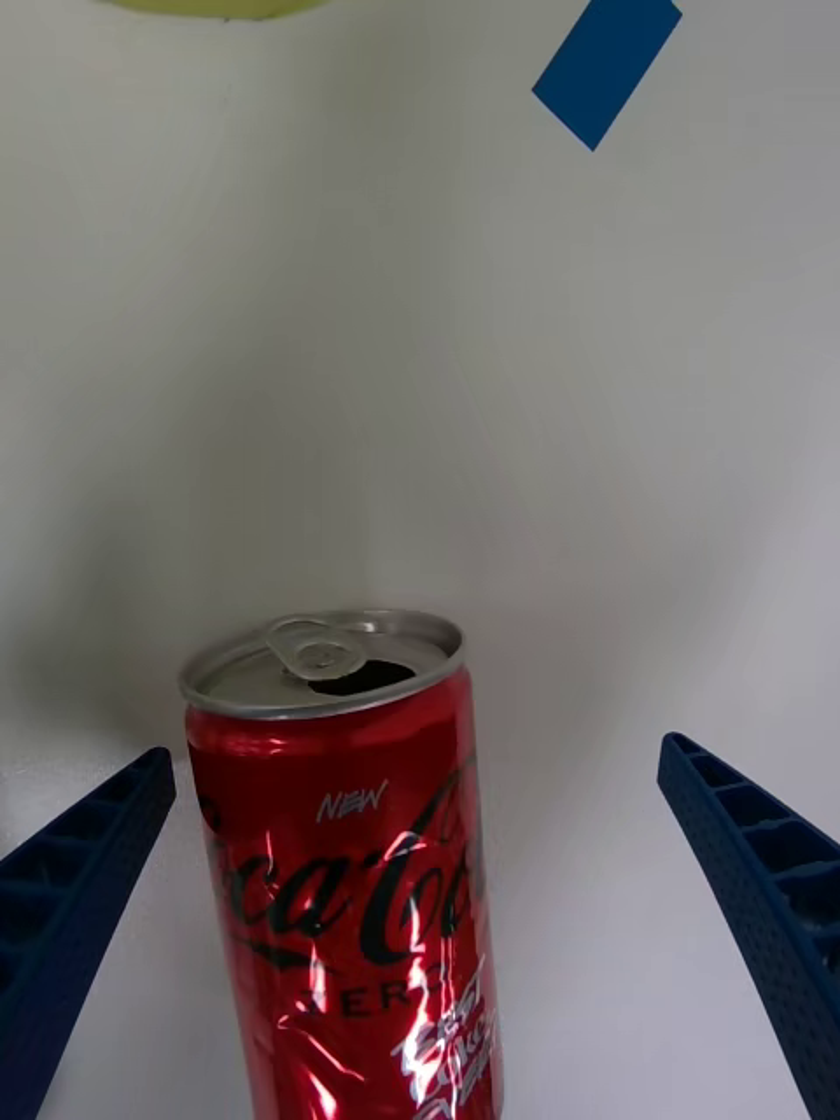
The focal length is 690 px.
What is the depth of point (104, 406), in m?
0.136
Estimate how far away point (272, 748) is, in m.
0.105
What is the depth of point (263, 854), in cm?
10.9
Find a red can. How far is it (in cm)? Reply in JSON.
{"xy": [340, 798], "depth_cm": 10.6}
